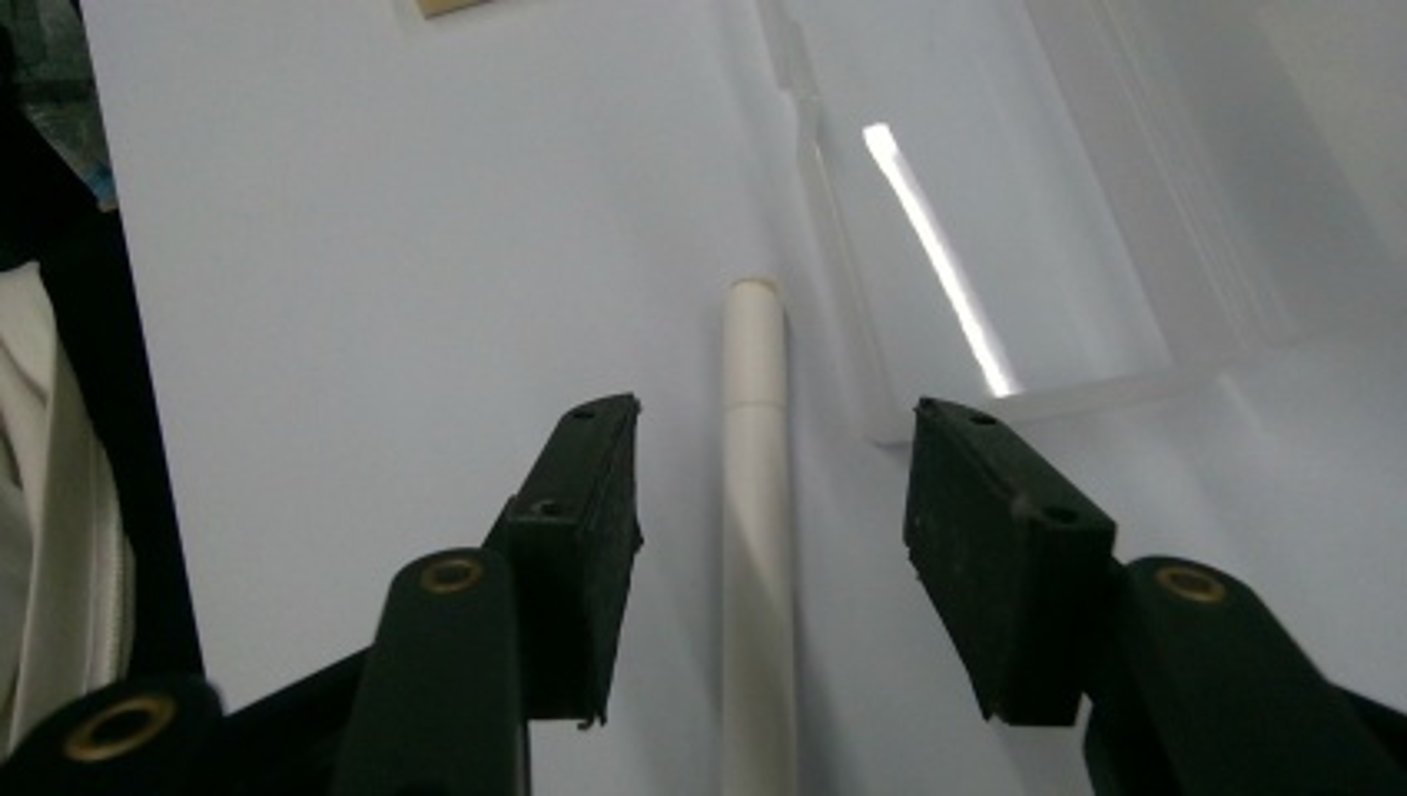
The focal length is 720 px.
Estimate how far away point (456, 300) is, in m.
0.164
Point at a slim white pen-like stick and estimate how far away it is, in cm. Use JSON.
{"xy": [758, 499], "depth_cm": 13.9}
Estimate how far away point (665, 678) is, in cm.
13.6
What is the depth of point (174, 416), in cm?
15.8
